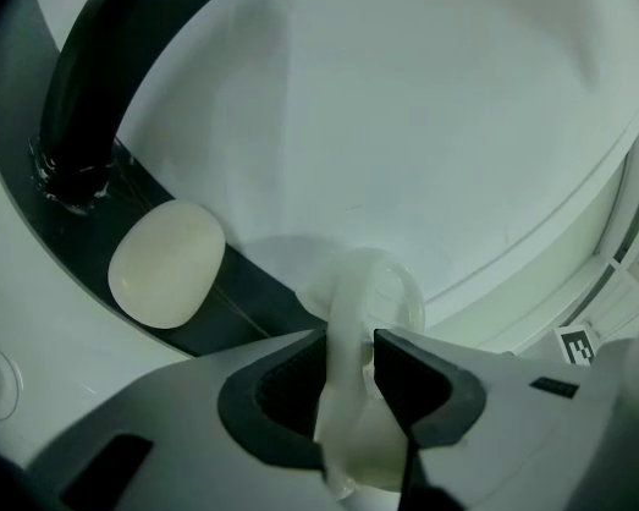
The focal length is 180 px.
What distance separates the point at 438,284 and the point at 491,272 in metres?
0.11

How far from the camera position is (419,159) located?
121mm

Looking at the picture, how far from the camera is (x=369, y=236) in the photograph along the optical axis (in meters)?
0.17

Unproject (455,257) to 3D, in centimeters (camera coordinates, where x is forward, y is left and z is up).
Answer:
(19.1, -16.6, -0.5)

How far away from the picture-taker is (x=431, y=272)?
20.4 centimetres

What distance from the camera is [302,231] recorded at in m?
0.16

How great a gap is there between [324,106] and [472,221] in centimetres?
18.7

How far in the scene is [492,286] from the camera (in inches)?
9.30

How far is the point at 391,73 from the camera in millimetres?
83

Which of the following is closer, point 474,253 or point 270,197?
point 270,197

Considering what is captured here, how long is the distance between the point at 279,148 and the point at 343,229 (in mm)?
84

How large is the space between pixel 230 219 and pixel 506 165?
269 millimetres

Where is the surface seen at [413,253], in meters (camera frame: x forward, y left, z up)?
(0.183, -0.101, 0.001)

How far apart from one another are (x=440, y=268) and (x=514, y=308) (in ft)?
4.04

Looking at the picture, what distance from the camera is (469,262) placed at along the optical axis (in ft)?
0.65

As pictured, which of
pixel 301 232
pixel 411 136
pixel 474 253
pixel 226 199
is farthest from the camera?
pixel 474 253

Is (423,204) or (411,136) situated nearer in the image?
(411,136)

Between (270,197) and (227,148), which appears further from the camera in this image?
(270,197)

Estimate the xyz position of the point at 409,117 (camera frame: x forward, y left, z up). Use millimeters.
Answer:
(102, -63, 99)

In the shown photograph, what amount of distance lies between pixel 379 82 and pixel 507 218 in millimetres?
220

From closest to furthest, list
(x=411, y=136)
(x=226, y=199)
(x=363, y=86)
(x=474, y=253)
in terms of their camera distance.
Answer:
1. (x=363, y=86)
2. (x=411, y=136)
3. (x=226, y=199)
4. (x=474, y=253)

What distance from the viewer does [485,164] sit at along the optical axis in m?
0.12

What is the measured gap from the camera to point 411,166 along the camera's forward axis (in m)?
0.12
